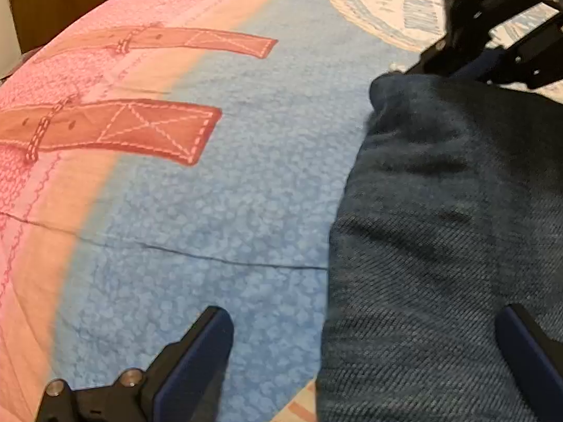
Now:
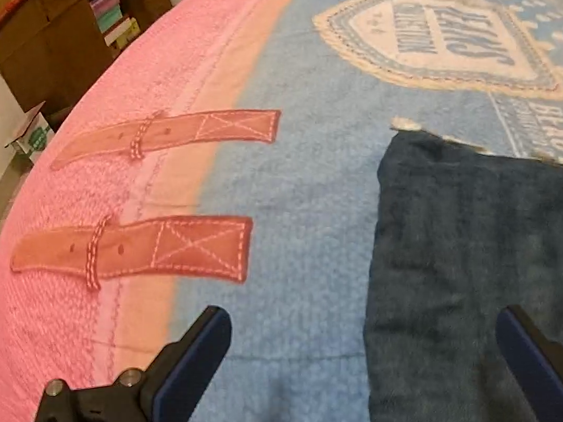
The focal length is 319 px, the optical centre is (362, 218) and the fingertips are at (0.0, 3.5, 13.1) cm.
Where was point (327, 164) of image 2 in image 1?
[316, 82]
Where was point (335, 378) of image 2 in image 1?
[280, 295]
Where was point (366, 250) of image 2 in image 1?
[345, 158]
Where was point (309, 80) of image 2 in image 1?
[310, 26]
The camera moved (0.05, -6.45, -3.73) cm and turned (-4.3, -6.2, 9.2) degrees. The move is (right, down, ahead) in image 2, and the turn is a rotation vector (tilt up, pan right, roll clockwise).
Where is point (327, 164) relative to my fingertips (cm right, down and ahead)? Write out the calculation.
Match in image 1: (316, 82)
Lens distortion: too large to triangulate
Depth ≈ 24.1 cm
Right of the camera = (x - centre x) × depth / focal length = (327 - 362) × 24.1 / 319 = -2.6 cm
Down from the camera = (y - centre y) × depth / focal length = (164 - 218) × 24.1 / 319 = -4.1 cm
Offset = (right, down, depth) - fingertips = (-2.6, -4.1, 24.1) - (0.0, 3.5, 13.1) = (-2.6, -7.6, 11.0) cm
Between the fingers? no
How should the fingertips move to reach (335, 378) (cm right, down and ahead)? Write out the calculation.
Match in image 1: (280, 295)
Lens distortion: too large to triangulate
Depth ≈ 16.2 cm
Right of the camera ≈ -1.5 cm
Down from the camera ≈ 8.9 cm
Offset = (right, down, depth) - fingertips = (-1.5, 8.9, 16.2) - (0.0, 3.5, 13.1) = (-1.5, 5.4, 3.1) cm
Between the fingers? no
